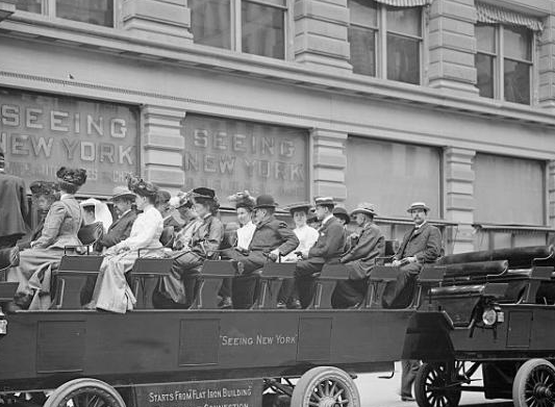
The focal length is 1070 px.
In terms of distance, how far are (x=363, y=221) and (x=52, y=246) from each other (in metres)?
3.88

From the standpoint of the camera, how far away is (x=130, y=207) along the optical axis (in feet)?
36.3

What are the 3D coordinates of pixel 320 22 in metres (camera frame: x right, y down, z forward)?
(0.90, -3.80, 22.27)

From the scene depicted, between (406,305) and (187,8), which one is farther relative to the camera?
(187,8)

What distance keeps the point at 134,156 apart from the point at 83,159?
3.74 feet

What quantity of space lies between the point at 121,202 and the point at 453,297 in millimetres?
4027

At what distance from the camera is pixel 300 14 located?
22.1 meters

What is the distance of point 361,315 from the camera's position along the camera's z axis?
11.5 metres

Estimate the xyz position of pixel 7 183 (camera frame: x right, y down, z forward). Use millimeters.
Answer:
(-2554, -185, 9982)

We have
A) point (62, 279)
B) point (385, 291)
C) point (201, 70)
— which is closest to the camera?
point (62, 279)

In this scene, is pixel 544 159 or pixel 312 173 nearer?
pixel 312 173

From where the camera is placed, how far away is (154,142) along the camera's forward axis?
63.2 ft

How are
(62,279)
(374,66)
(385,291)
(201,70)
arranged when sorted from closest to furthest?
(62,279)
(385,291)
(201,70)
(374,66)

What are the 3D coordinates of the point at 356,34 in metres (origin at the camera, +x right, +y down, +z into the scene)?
(1.77, -3.77, 23.81)

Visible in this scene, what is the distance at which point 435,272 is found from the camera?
478 inches

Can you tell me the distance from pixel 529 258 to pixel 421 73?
13.0m

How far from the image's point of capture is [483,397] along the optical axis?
54.3ft

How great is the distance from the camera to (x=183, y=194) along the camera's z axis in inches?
450

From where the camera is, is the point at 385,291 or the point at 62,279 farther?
the point at 385,291

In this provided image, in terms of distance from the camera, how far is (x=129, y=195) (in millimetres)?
10864

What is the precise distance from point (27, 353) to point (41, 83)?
933 centimetres

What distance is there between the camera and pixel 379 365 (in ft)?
38.5

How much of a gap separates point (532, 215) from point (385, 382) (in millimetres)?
10406
